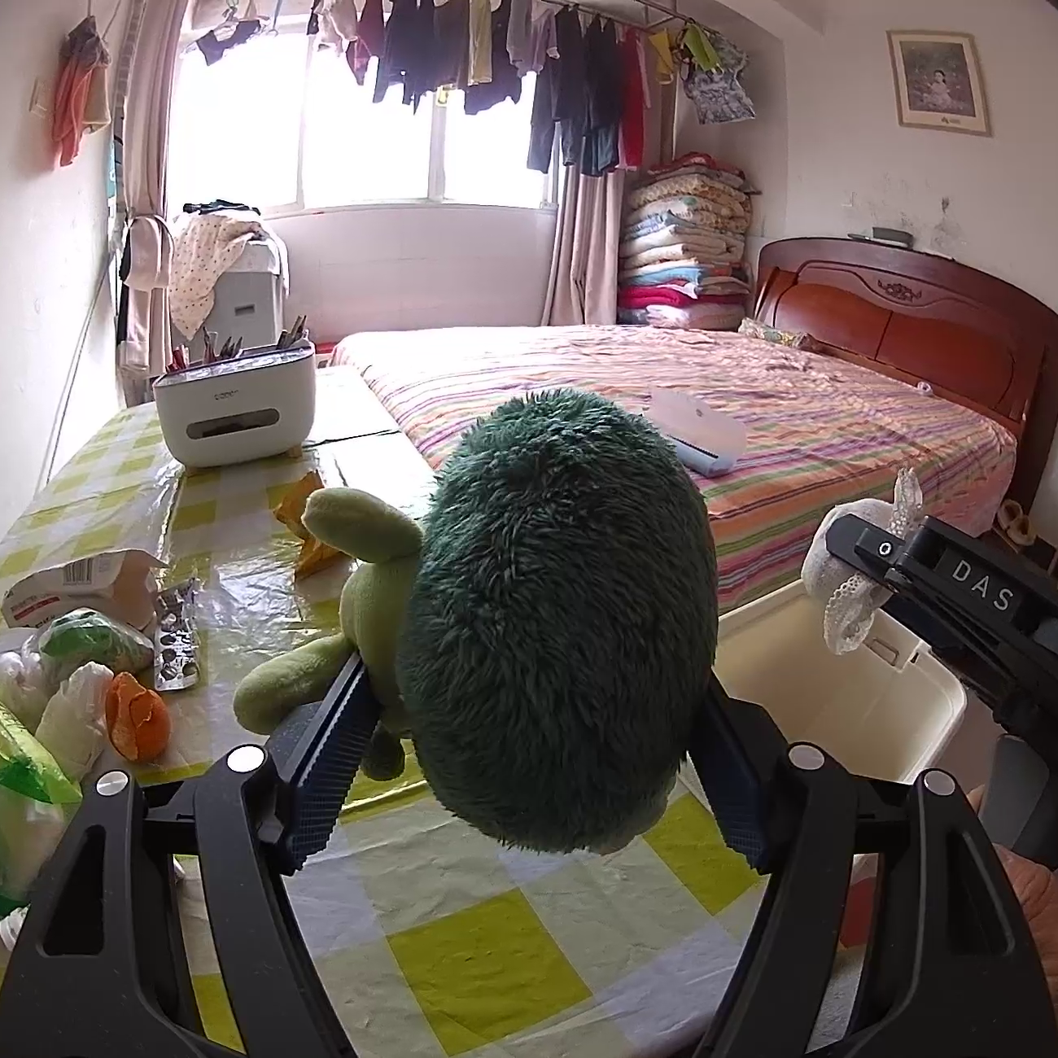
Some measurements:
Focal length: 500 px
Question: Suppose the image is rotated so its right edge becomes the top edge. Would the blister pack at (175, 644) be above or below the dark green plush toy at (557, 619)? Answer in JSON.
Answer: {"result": "below"}

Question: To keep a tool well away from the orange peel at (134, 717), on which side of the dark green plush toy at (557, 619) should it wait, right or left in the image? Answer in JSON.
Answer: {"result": "right"}

